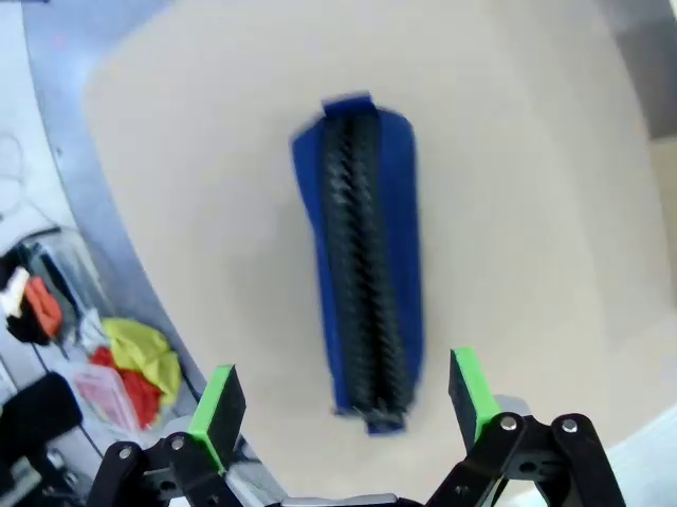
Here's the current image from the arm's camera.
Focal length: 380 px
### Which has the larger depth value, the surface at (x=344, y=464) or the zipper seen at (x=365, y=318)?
The surface at (x=344, y=464).

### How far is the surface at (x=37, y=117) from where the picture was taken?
Roughly 121.4 centimeters.

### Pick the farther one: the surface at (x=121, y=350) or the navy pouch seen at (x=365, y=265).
The surface at (x=121, y=350).

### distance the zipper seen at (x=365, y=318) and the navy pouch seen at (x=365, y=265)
Roughly 3.1 centimeters.

